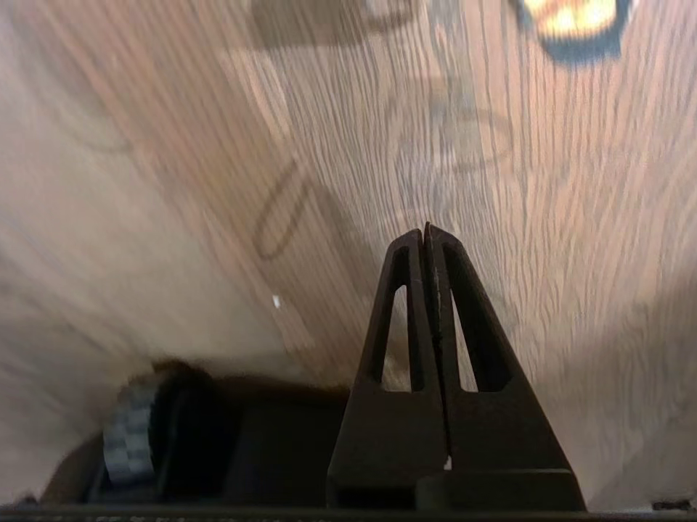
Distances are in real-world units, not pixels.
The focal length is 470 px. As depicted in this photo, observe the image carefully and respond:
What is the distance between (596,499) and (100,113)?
1134 mm

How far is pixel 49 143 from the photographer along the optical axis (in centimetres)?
34.7

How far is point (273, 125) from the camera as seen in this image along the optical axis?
336mm

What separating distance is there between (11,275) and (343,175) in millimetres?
329

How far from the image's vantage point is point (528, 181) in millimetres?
371

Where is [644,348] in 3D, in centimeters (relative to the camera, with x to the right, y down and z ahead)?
(36.5, 10.8, 54.8)

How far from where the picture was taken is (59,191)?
0.38m

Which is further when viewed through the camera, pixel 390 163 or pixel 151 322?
pixel 151 322

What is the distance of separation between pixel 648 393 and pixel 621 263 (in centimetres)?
31.0

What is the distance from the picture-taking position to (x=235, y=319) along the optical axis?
0.50 metres

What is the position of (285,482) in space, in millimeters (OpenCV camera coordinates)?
(-65, 223, 476)

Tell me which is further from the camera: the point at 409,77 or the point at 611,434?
the point at 611,434

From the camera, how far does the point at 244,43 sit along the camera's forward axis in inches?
11.60

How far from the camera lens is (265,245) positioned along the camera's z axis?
0.42 metres

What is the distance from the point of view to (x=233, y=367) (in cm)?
56.4

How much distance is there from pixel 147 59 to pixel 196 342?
0.32 metres

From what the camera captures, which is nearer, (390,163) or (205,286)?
(390,163)

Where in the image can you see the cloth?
[574, 19]
